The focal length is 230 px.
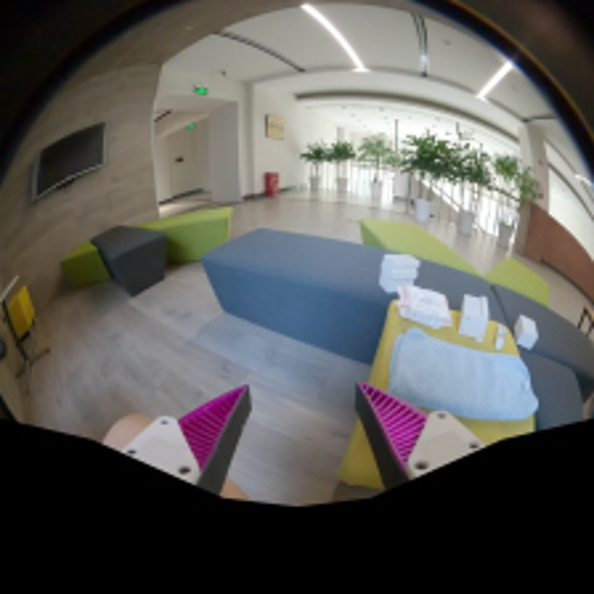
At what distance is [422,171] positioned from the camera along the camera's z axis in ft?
10.502

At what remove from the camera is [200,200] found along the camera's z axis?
5.669 metres

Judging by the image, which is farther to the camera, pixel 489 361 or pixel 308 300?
pixel 308 300

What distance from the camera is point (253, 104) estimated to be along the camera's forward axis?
12.651ft

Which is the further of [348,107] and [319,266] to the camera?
[348,107]

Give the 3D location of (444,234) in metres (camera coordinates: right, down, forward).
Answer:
(2.301, -0.971, 3.014)

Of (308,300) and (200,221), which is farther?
(200,221)

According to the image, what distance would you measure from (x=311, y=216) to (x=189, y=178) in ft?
18.492

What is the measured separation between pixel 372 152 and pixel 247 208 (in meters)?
3.898

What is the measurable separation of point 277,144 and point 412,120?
435.3 centimetres

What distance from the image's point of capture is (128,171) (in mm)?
2107

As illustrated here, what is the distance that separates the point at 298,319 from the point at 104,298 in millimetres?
1607

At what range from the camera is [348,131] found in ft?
20.320

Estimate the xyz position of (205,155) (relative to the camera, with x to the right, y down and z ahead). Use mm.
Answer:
(-2930, -4510, 5952)

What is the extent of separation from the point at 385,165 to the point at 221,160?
420.0 centimetres

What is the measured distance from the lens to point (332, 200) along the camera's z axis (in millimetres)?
4923

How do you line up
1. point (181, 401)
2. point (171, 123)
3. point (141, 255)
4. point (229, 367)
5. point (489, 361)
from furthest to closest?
point (171, 123), point (141, 255), point (229, 367), point (181, 401), point (489, 361)

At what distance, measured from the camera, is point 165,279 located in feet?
5.238

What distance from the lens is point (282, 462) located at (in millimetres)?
584

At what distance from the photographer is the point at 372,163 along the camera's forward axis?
535.0cm

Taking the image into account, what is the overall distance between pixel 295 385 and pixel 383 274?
0.523 metres

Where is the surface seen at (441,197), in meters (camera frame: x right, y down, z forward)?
(3.061, -2.105, 3.887)

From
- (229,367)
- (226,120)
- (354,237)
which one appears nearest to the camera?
(229,367)
